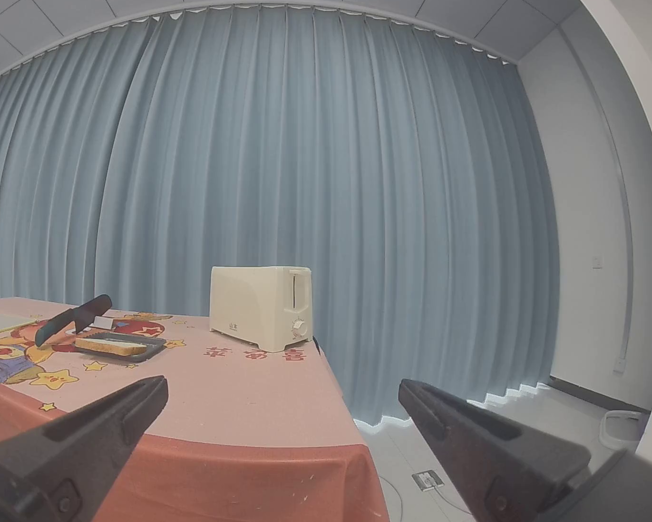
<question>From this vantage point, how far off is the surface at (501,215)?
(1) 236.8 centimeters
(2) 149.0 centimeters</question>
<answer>(2) 149.0 centimeters</answer>
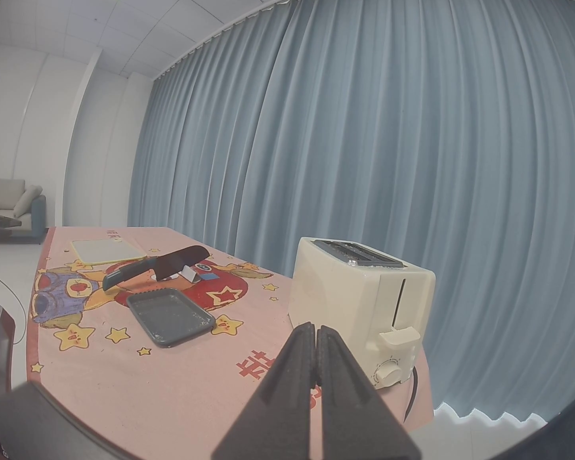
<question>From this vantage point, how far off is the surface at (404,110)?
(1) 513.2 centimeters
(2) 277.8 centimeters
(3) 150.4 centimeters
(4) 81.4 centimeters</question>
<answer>(4) 81.4 centimeters</answer>
